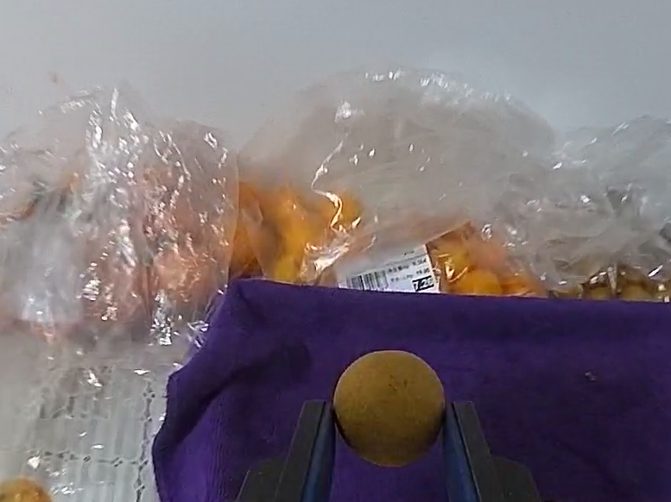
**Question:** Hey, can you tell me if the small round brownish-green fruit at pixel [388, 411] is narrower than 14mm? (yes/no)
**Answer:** No.

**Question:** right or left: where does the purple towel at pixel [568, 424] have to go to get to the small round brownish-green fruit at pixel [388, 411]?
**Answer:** Left.

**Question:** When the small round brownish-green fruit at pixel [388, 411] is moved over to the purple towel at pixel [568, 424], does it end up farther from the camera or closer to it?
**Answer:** Farther.

